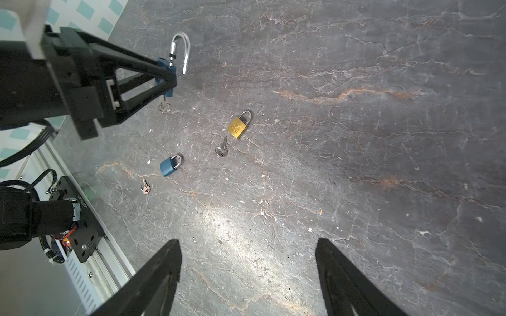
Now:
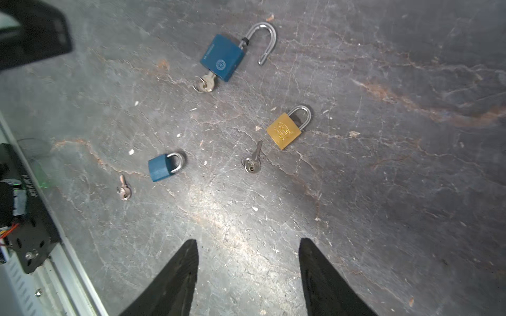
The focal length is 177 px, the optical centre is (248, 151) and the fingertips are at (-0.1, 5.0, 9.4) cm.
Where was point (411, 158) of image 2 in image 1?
[308, 127]
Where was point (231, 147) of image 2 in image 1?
[209, 144]
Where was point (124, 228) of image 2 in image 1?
[147, 214]
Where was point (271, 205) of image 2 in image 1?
[236, 174]
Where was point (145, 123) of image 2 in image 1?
[156, 141]
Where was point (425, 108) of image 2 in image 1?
[311, 98]
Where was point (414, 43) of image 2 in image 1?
[300, 64]
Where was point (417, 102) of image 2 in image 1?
[306, 95]
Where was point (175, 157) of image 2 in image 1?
[176, 158]
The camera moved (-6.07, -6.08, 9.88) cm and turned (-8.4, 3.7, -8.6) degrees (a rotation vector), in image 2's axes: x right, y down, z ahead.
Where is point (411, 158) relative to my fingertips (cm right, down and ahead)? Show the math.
Same point in image 1: (308, 127)
Lens distortion: small
With the camera's turn undone = (308, 127) rotated by (8.4, -3.7, 8.6) degrees = (302, 109)
Shift in x = 302 - 411 = -109 px
Pixels from centre = 302 - 248 = 54 px
Depth = (focal length * move right - pixels from centre * move ahead) / shift = (177 * (-6.07) - 54 * 9.88) / (-109) = (-1074.39 - 533.52) / (-109) = -1607.91 / (-109) = 14.8 cm
Right of the camera = (x - centre x) * depth / focal length = (411 - 248) * 14.8 / 177 = 13.6 cm
Down from the camera = (y - centre y) * depth / focal length = (158 - 151) * 14.8 / 177 = 0.6 cm
Offset = (right, down, depth) - fingertips = (13.6, 0.6, 14.8) - (-0.1, 5.0, 9.4) = (13.7, -4.4, 5.4) cm
Between the fingers? no
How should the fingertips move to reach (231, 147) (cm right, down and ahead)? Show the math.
Same point in image 1: (209, 144)
Lens distortion: small
With the camera's turn undone = (209, 144) rotated by (8.4, -3.7, 8.6) degrees = (200, 111)
Shift in y = 111 - 147 = -36 px
Pixels from centre = 111 - 151 = -40 px
Depth = (focal length * move down - pixels from centre * move ahead) / shift = (177 * (-6.08) - (-40) * 9.88) / (-36) = (-1076.16 - (-395.2)) / (-36) = -680.96 / (-36) = 18.9 cm
Right of the camera = (x - centre x) * depth / focal length = (231 - 248) * 18.9 / 177 = -1.8 cm
Down from the camera = (y - centre y) * depth / focal length = (147 - 151) * 18.9 / 177 = -0.4 cm
Offset = (right, down, depth) - fingertips = (-1.8, -0.4, 18.9) - (-0.1, 5.0, 9.4) = (-1.7, -5.4, 9.5) cm
Between the fingers? no
